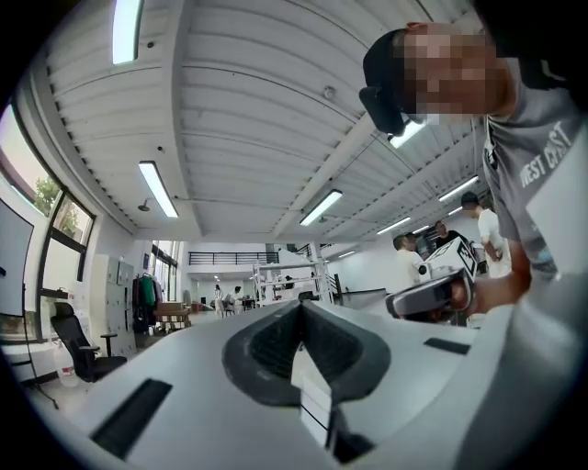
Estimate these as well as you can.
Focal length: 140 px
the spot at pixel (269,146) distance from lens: 1.53 meters
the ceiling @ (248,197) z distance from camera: 2.41 meters
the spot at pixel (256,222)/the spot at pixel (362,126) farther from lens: the spot at pixel (256,222)
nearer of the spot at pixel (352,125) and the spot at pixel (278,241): the spot at pixel (352,125)
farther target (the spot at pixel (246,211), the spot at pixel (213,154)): the spot at pixel (246,211)
